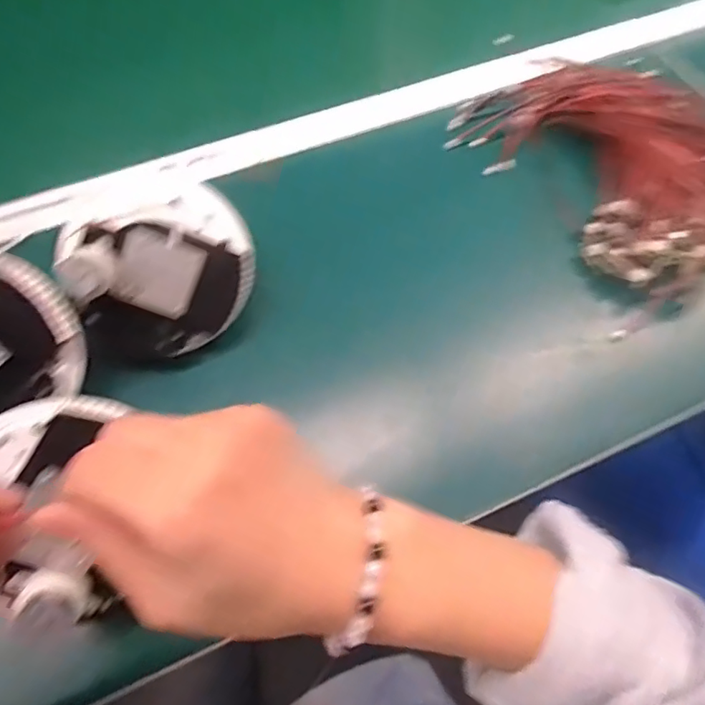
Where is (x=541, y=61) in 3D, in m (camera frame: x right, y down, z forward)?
(0.186, -0.286, 0.528)

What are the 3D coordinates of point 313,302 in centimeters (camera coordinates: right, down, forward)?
(-3.7, -4.8, 52.8)

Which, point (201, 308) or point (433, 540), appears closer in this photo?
point (433, 540)

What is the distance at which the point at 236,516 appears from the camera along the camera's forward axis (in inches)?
6.43

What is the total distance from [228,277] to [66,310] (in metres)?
0.102

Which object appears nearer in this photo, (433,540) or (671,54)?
(433,540)

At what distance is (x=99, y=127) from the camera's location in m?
0.979

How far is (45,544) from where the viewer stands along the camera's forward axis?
0.288 meters

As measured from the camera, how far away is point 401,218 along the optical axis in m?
0.512

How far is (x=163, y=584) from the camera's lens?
0.546 ft

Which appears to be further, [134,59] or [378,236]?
[134,59]

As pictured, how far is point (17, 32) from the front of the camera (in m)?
0.720

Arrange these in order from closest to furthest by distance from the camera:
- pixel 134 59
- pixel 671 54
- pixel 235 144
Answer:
1. pixel 235 144
2. pixel 671 54
3. pixel 134 59

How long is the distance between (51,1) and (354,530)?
0.853m

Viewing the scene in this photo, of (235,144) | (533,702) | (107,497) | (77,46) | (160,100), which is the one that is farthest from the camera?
(160,100)

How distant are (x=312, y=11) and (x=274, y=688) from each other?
1059 millimetres

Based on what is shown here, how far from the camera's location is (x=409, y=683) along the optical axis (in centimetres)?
45.4

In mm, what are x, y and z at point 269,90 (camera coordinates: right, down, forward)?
(-164, -520, 1082)

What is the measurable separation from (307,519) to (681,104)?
516 mm

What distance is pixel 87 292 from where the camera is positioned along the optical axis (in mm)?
349

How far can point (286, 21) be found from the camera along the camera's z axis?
100.7 cm

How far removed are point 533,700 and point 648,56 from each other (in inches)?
23.68

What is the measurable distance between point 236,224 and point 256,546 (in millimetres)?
273
